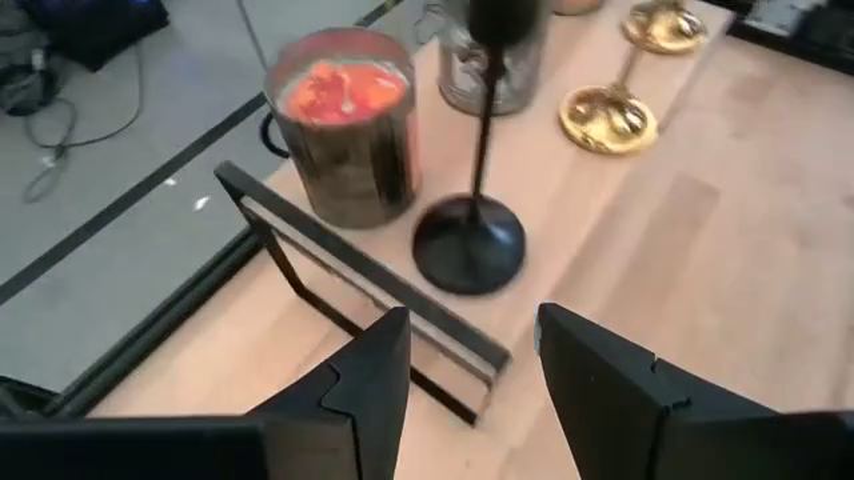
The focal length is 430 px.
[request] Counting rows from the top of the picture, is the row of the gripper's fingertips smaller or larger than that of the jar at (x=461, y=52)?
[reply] Larger.
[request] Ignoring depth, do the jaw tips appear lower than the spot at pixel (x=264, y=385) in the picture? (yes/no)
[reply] No.
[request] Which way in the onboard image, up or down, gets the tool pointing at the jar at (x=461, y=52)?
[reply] up
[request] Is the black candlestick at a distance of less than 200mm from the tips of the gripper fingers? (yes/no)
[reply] Yes.
